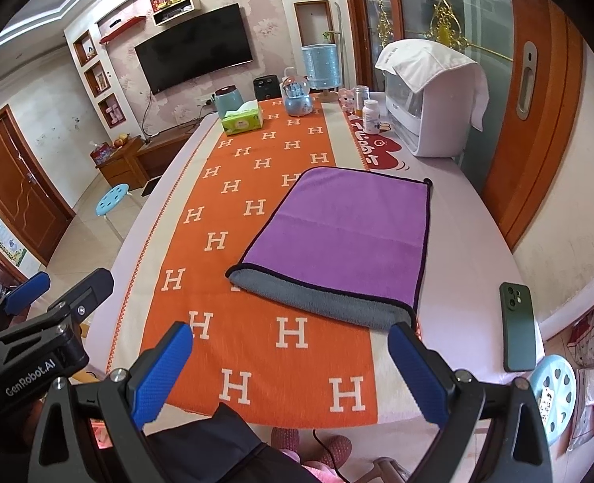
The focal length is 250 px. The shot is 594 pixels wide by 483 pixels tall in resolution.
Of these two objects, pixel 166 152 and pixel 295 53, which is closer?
pixel 295 53

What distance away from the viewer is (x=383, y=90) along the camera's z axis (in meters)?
1.474

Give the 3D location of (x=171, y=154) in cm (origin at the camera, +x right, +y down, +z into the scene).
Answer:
(-126.6, -90.1, 213.8)

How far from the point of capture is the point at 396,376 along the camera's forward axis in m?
0.262

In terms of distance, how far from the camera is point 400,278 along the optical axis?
34.9cm

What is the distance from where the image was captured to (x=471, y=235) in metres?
0.384

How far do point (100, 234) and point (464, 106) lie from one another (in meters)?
2.883

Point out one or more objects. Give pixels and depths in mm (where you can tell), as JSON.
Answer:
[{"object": "green tissue box", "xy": [244, 121], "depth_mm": 754}, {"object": "dark green phone", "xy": [518, 326]}, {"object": "blue lamp", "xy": [321, 65], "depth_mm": 753}, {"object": "white appliance", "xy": [429, 103], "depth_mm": 419}]

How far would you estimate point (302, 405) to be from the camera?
0.258 meters

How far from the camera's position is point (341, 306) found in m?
0.327

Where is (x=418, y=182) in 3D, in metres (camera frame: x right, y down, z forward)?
(0.269, -0.132, 0.480)

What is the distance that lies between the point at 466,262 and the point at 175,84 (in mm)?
2669

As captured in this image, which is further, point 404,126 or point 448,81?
point 404,126

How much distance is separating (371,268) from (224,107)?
0.859m

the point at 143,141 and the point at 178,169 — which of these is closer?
the point at 178,169

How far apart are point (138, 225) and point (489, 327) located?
0.798 meters

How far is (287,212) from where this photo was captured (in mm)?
476

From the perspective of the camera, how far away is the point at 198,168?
67.7 centimetres
